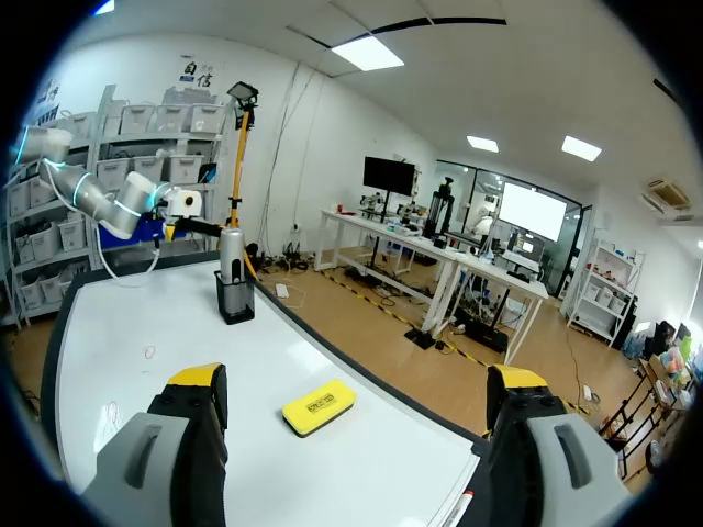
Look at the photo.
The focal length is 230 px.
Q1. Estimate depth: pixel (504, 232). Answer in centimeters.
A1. Depth: 252.2 centimeters.

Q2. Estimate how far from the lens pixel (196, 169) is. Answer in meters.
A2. Around 1.345 meters.

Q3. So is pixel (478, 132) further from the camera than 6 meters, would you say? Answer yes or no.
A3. no

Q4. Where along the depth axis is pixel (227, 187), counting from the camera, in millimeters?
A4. Around 2069 millimeters.

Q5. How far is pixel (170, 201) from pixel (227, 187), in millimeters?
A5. ~2039 millimeters

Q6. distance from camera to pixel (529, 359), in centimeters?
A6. Around 172.3 centimeters.

